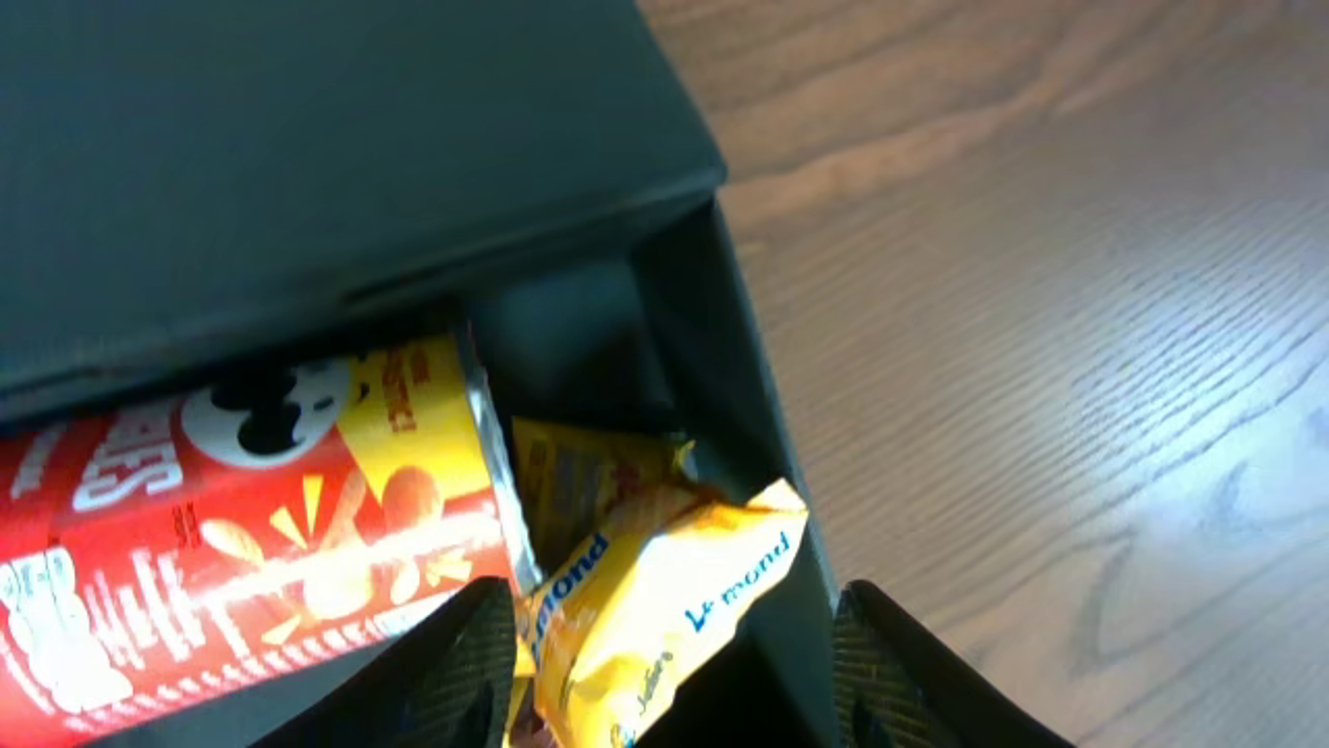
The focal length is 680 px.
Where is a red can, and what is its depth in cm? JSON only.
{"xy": [252, 520], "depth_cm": 12.5}
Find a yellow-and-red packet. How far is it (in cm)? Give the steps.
Position in the image: (626, 622)
Opposite edges: (591, 536), (715, 653)
Apparent size = sqrt((715 - 591)**2 + (653 - 536)**2) = 170 px
Real size ~ 3.7 cm
Distance from the camera = focal length * real size / apparent size = 680 * 3.7 / 170 = 14.8 cm
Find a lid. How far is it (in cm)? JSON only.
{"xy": [270, 154], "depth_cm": 12.4}
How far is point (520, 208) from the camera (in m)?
0.128
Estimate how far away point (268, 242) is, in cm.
11.8
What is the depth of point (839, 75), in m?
0.238
